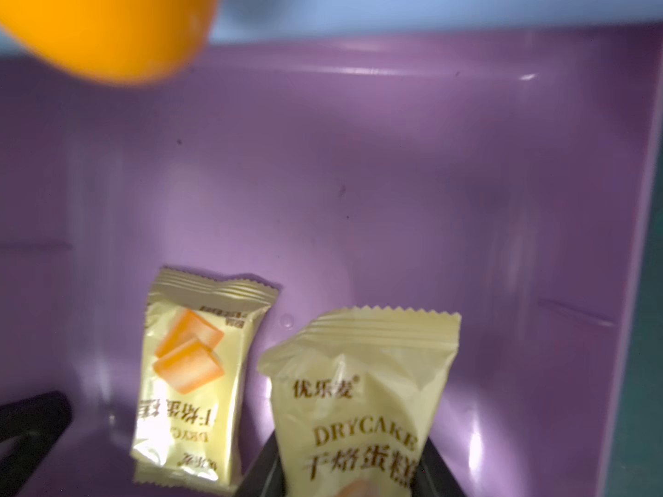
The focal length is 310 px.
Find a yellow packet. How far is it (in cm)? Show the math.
Position in the image: (203, 314)
Opposite edges: (186, 486), (215, 280)
Size in pixels = √((215 - 186)² + (486 - 280)²) = 208 px
Real size ≈ 9.7 cm
Depth = focal length · real size / size in pixels = 310 · 9.7 / 208 = 14.5 cm
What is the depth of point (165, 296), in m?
0.144
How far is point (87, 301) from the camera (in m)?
0.154
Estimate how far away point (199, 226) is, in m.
0.144
